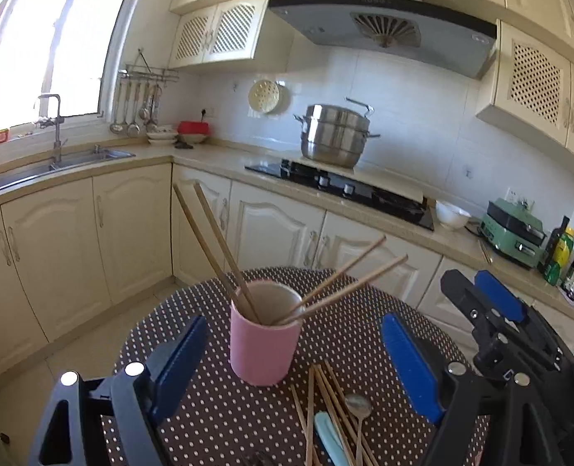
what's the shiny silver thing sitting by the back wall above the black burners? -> a metal cooking pot
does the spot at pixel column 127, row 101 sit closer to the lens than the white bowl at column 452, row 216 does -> nope
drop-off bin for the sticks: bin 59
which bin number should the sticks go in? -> the sticks should go in bin 59.
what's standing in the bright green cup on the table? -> the cup is pink, and it holds long thin sticks
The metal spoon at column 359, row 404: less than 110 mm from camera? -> nope
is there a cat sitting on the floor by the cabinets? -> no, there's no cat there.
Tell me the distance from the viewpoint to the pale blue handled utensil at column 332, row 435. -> 215 mm
